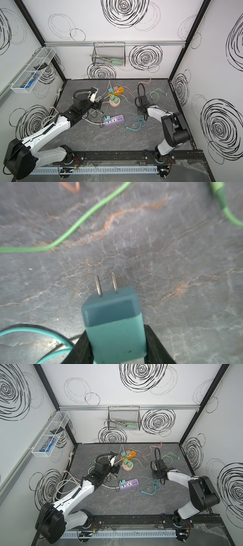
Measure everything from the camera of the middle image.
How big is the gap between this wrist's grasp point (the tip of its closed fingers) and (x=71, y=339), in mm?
60

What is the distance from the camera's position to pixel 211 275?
0.128m

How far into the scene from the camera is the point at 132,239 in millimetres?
121

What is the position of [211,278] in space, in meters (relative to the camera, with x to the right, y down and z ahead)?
(0.109, 0.006, 0.128)

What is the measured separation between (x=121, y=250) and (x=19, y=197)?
0.131 metres

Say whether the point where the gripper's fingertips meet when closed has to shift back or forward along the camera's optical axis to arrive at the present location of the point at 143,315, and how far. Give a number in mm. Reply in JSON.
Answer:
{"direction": "forward", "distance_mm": 26}

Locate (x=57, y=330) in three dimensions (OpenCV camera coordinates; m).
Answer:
(-0.072, 0.062, 0.114)

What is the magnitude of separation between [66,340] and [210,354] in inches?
6.72

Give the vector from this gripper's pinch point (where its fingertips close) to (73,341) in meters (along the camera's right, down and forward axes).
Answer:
(-0.050, 0.023, 0.020)

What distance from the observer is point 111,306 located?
68mm

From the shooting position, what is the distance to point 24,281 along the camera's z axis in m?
0.111

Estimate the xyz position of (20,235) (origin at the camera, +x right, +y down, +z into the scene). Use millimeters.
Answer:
(-116, -41, 112)

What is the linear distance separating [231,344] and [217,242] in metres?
0.117

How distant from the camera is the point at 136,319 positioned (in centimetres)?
6.9

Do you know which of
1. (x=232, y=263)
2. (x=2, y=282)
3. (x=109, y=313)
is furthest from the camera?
(x=232, y=263)

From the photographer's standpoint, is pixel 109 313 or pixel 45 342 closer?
pixel 109 313

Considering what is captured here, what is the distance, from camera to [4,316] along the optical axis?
0.359 feet

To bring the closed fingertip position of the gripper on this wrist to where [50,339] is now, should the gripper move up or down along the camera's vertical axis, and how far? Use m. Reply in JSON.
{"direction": "down", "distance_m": 0.020}

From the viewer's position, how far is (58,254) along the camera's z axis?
115mm

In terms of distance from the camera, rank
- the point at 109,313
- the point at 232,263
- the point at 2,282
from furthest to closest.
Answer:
the point at 232,263, the point at 2,282, the point at 109,313

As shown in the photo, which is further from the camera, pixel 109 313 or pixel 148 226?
pixel 148 226

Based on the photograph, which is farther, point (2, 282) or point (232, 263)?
point (232, 263)

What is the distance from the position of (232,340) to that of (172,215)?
0.523 feet

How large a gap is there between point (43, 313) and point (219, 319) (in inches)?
8.19

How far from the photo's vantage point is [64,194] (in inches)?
4.57

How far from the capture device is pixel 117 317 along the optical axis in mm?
68

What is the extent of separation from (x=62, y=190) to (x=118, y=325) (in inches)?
5.85
